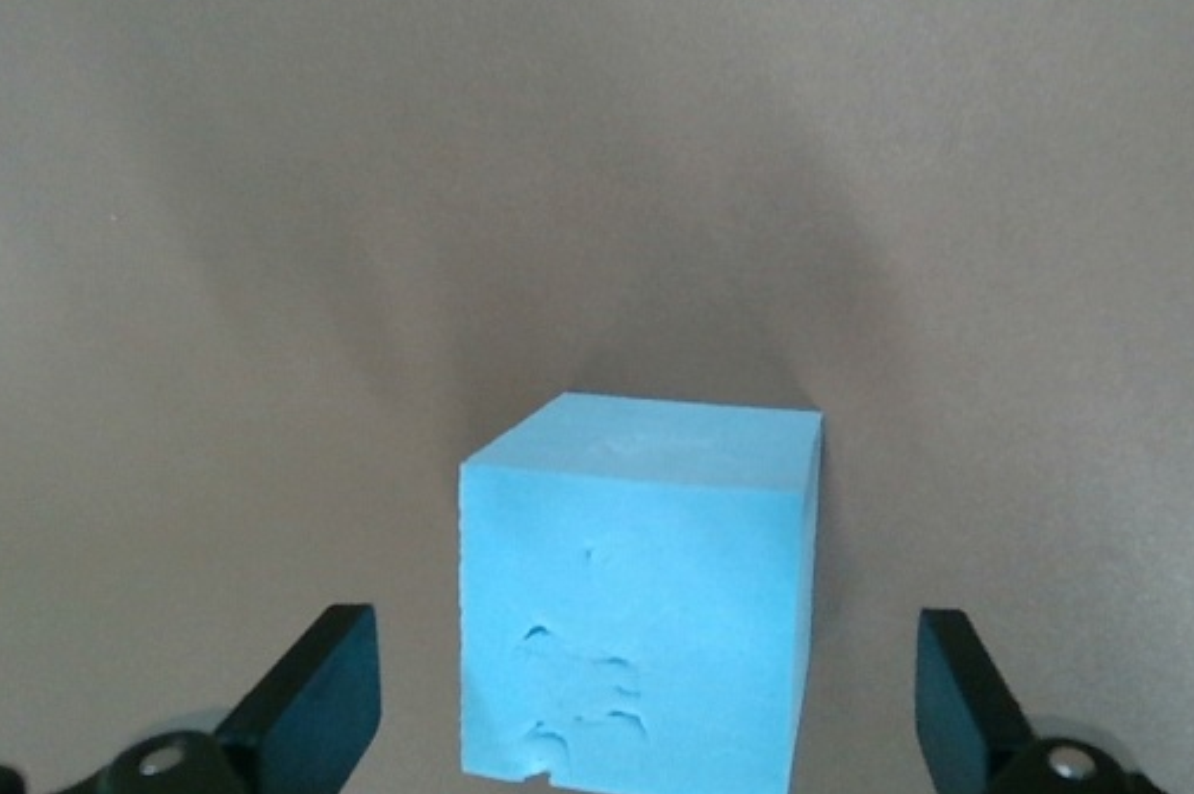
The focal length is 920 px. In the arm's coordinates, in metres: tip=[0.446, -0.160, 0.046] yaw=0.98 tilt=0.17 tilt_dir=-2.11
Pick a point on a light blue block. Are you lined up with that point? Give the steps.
Light blue block: pixel (637, 530)
Where the gripper would land: (647, 661)
Offset right in the picture ≈ 0.000 m
Offset up in the picture ≈ 0.027 m
Picture right, in the arm's axes = (cos(yaw), sin(yaw)) = (cos(0.98), sin(0.98)) = (0.557, 0.830)
Picture up, in the arm's axes = (-sin(yaw), cos(yaw)) = (-0.830, 0.557)
Move = offset right × picture right + offset up × picture up = 0.000 × (0.557, 0.830) + 0.027 × (-0.830, 0.557) = (-0.022, 0.015) m
Goal = tip + move = (0.446, -0.160) + (-0.022, 0.015) = (0.424, -0.145) m
Length of the move = √((-0.022)² + 0.015²) = 0.027 m
Lined up (within 0.02 m)? 0.027 ≥ 0.02, so no
